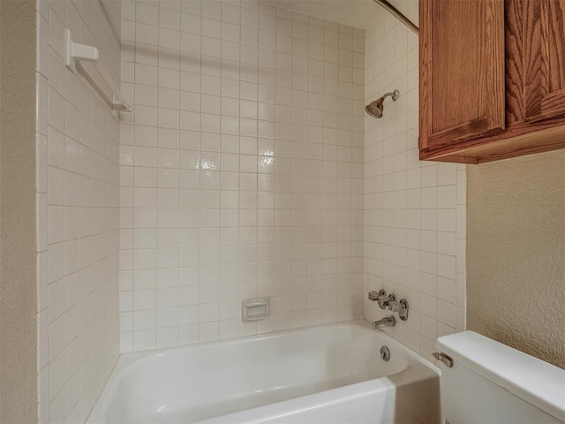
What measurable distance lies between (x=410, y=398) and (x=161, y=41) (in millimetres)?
2125

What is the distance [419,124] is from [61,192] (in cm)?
119

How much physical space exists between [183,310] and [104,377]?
17.4 inches

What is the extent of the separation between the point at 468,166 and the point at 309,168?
2.87 ft

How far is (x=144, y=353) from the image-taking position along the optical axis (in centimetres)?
147

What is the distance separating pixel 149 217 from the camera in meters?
1.50

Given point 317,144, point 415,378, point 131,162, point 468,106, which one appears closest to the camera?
point 468,106

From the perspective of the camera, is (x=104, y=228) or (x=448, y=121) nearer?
(x=448, y=121)

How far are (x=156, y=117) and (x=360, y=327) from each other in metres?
1.74

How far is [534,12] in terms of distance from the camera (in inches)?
26.4

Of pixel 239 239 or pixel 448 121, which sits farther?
pixel 239 239

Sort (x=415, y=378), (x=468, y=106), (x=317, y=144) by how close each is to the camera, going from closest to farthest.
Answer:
(x=468, y=106)
(x=415, y=378)
(x=317, y=144)

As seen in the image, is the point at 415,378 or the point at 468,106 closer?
the point at 468,106

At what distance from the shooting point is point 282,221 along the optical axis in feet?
5.70

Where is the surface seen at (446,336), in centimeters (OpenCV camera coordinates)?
(60, 46, 102)

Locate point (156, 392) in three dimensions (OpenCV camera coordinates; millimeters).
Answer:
(-655, 940, 1448)

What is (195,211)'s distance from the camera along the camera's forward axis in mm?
1574

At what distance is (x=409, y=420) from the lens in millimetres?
1166

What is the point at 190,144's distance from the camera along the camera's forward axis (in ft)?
5.13

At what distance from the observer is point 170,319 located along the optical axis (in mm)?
1546

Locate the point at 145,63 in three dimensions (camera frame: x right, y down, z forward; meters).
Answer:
(-0.74, -0.80, 1.49)

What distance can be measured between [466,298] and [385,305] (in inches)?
18.1

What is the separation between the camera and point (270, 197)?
171 cm
